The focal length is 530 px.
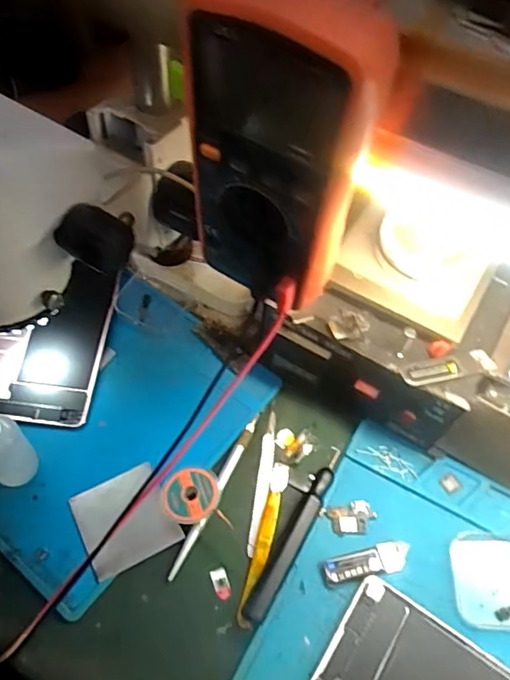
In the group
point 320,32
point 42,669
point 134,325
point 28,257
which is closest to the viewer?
point 320,32

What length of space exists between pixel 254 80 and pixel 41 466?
32.4cm

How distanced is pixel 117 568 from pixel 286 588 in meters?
0.122

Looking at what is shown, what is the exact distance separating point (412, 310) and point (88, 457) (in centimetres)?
27.5

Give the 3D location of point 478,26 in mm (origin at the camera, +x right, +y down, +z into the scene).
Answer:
(93, -131, 228)

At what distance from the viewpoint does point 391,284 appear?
402 mm

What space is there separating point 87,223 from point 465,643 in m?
0.363

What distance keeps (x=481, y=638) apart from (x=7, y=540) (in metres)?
0.338

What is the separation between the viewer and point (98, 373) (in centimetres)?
45.8

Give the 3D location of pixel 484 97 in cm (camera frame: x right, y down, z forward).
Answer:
(9.7, -10.2, 23.1)

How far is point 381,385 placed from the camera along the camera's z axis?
1.313ft

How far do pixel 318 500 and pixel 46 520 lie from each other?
0.205 m

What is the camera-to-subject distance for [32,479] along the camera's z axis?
1.307 feet

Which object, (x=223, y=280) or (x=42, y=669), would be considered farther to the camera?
(x=223, y=280)

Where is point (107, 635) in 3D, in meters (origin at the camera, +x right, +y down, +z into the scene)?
(-0.100, 0.200, 0.348)

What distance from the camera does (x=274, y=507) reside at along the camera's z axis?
40.2cm

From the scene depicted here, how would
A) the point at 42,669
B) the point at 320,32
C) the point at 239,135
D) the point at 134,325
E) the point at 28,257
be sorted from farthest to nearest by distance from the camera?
the point at 134,325 > the point at 42,669 > the point at 28,257 > the point at 239,135 > the point at 320,32

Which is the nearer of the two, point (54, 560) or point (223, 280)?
point (54, 560)

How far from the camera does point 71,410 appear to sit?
1.412ft

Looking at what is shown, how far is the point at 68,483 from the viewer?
401 mm

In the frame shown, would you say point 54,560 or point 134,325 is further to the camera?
point 134,325

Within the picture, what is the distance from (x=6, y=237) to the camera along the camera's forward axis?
0.261 metres

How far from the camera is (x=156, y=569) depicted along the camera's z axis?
1.220ft
